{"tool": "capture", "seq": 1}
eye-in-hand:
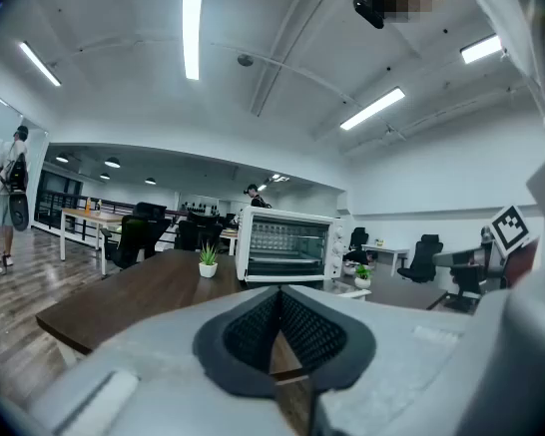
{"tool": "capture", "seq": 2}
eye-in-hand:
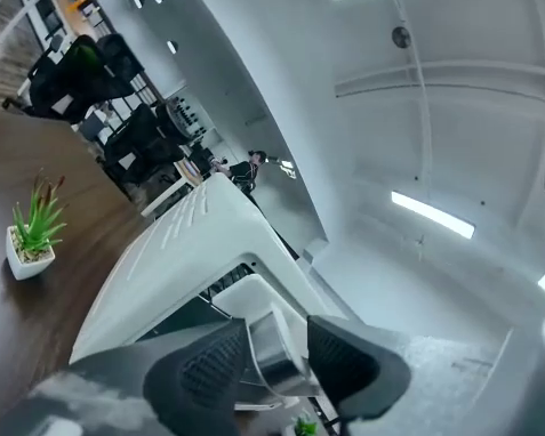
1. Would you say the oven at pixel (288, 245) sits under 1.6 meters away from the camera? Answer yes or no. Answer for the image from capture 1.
yes
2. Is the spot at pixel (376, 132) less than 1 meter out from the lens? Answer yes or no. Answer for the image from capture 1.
no
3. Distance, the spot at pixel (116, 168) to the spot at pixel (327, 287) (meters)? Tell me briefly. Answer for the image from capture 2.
About 3.63 meters.
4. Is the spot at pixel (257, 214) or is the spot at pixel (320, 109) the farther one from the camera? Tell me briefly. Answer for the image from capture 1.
The spot at pixel (320, 109), it's more distant.
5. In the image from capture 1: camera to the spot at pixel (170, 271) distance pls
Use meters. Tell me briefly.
Its depth is about 0.48 meters.
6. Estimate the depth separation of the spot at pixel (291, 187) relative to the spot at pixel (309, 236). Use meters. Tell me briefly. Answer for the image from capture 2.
1.18 meters behind.
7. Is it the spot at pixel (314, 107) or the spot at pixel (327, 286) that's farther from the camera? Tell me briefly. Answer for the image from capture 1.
The spot at pixel (314, 107) is further.
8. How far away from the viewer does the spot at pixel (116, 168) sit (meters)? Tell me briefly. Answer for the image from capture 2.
Roughly 1.18 meters.
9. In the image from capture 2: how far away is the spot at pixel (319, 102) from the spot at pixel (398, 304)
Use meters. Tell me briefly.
Straight line: 3.49 meters.
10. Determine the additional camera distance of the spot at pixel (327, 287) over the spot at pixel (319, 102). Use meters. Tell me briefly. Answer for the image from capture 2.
Estimated 0.73 meters.
